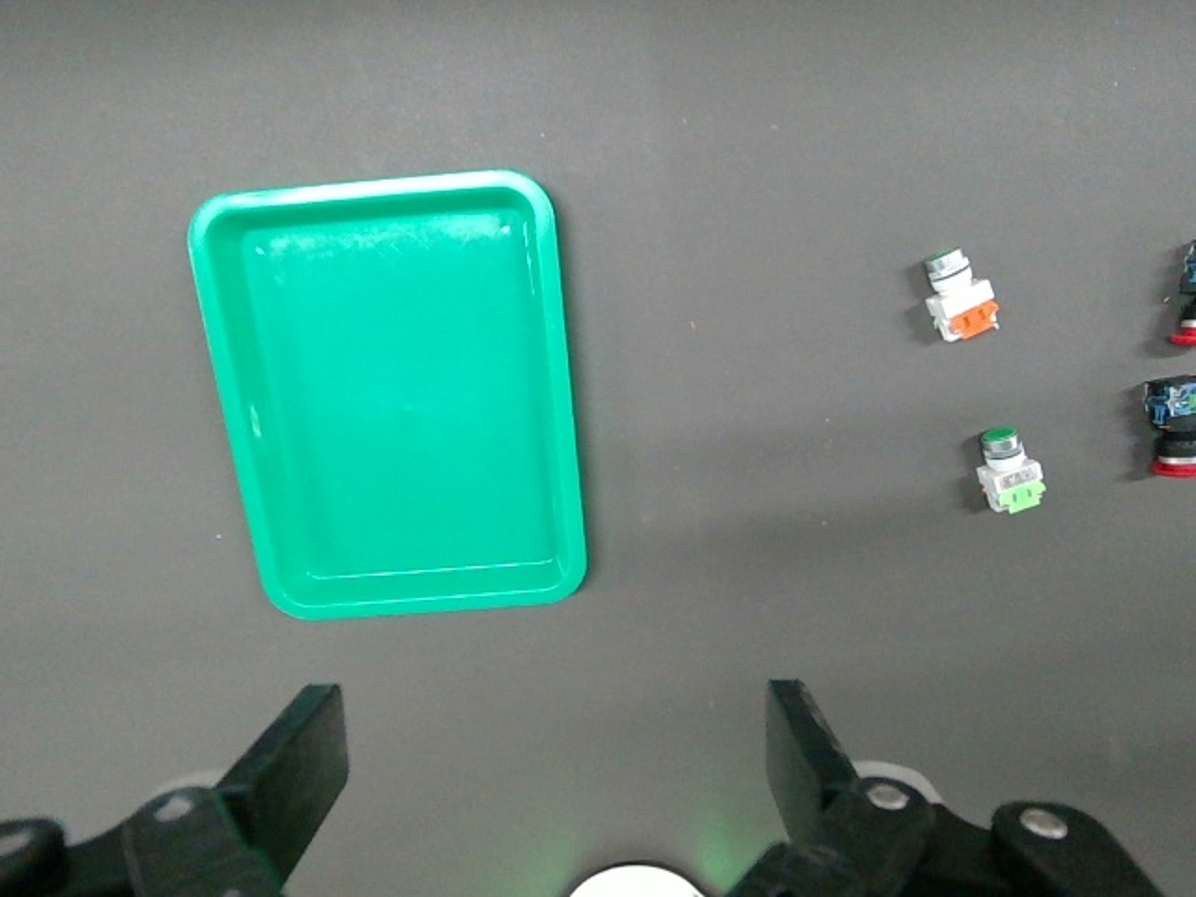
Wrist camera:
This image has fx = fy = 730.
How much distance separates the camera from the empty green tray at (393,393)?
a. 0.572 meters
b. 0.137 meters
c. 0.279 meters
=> a. 0.572 meters
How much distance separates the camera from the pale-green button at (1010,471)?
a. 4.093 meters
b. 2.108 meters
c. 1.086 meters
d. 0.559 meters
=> d. 0.559 meters
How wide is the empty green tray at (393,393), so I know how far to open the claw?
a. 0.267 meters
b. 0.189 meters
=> a. 0.267 meters
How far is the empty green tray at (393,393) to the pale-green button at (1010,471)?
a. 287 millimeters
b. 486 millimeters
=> b. 486 millimeters
